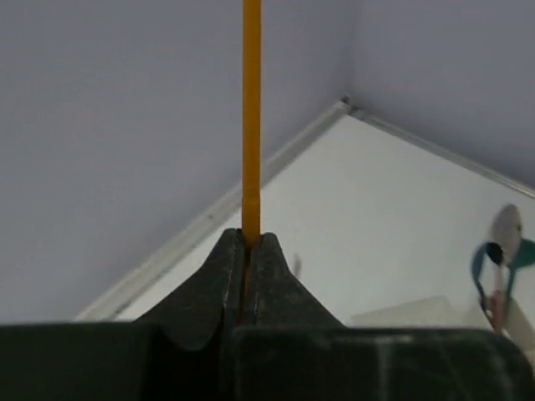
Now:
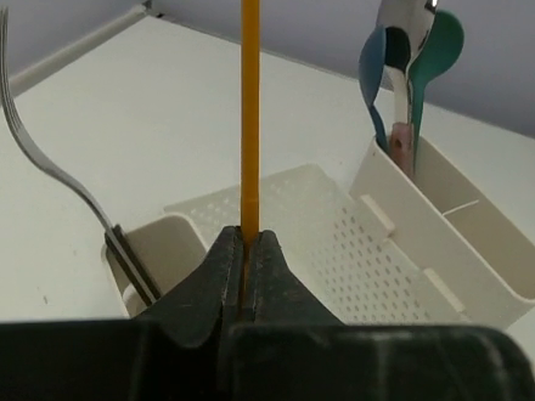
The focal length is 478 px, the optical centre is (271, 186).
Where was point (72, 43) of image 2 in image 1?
[291, 140]
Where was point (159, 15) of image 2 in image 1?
[354, 109]
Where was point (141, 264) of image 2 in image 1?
hidden
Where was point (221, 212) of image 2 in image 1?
[382, 318]
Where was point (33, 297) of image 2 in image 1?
hidden
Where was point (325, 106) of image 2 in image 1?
[473, 212]
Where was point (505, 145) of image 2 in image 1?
out of view
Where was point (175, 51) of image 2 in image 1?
[362, 152]
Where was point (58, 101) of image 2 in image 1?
[283, 196]
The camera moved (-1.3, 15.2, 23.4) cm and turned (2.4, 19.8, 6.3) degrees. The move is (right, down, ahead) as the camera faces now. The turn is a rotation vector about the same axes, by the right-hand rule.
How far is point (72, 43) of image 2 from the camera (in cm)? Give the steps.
In image 1: (291, 140)
Lens distortion: small
Without the rotation = (291, 140) rotated by (-2.4, -19.8, -6.3) degrees = (117, 166)
Shift in y = 166 - 43 = 123 px
Pixels from centre = 166 - 186 = -20 px
Depth = (focal length · move down - pixels from centre · move ahead) / shift = (478 · 15.2 - (-20) · 23.4) / 123 = (7265.6 - (-468)) / 123 = 7733.6 / 123 = 62.9 cm
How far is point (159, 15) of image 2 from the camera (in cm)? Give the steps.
In image 1: (354, 109)
Lens distortion: small
Without the rotation = (354, 109) rotated by (-2.4, -19.8, -6.3) degrees = (180, 130)
Shift in y = 130 - 15 = 115 px
Pixels from centre = 130 - 186 = -56 px
Depth = (focal length · move down - pixels from centre · move ahead) / shift = (478 · 15.2 - (-56) · 23.4) / 115 = (7265.6 - (-1310.4)) / 115 = 8576 / 115 = 74.6 cm
